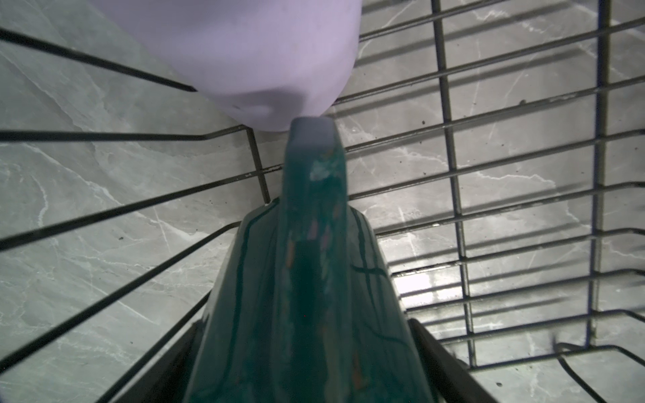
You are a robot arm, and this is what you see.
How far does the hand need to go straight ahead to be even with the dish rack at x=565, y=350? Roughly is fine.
about 0.04 meters
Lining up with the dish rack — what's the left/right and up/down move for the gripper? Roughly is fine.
right by 0.20 meters, then down by 0.08 meters
